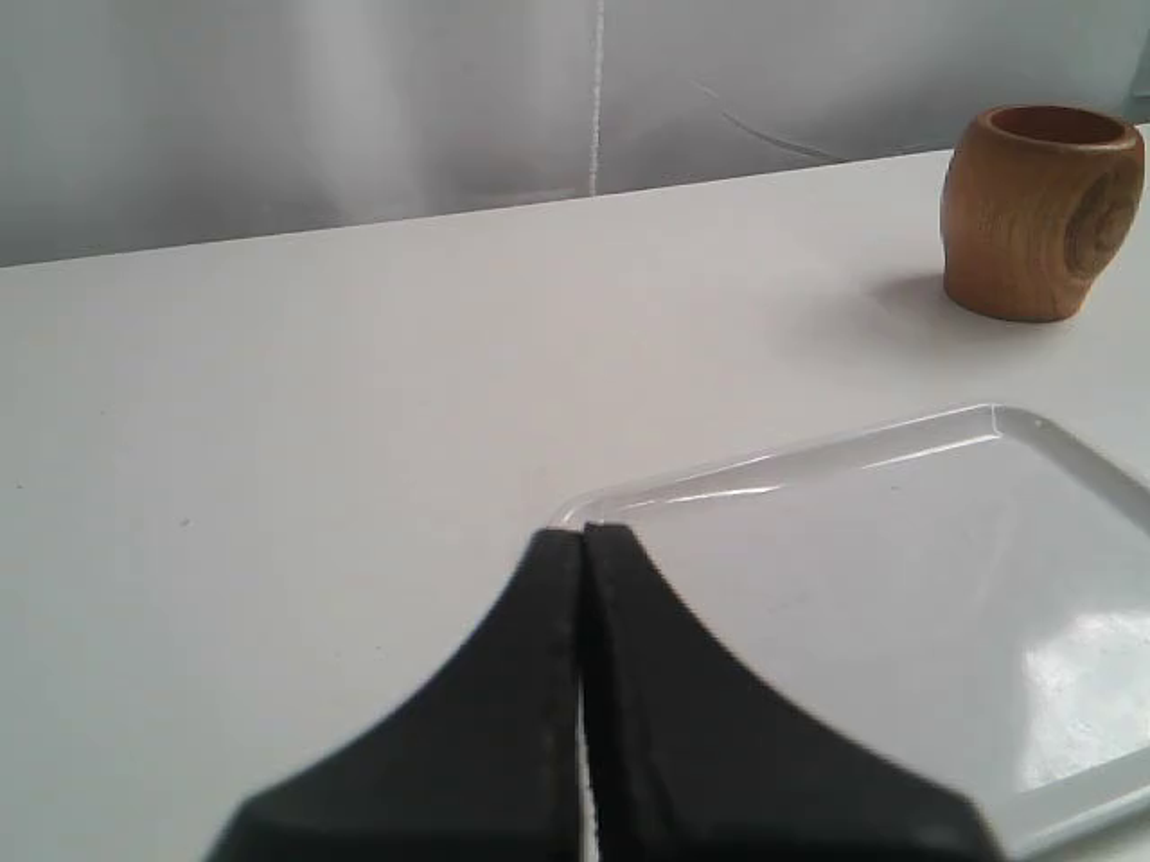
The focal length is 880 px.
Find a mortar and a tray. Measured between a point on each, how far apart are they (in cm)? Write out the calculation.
Mortar: at (1043, 211), depth ≈ 44.3 cm
Tray: at (935, 595), depth ≈ 32.7 cm
Offset across the image ≈ 19.2 cm
Depth offset = 44.3 - 32.7 = 11.6 cm
Total distance = √(offset across the image² + depth offset²) = √(19.2² + 11.6²) = 22.4 cm
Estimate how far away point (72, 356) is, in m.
0.560
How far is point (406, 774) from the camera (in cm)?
6.0
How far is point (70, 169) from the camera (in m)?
0.664
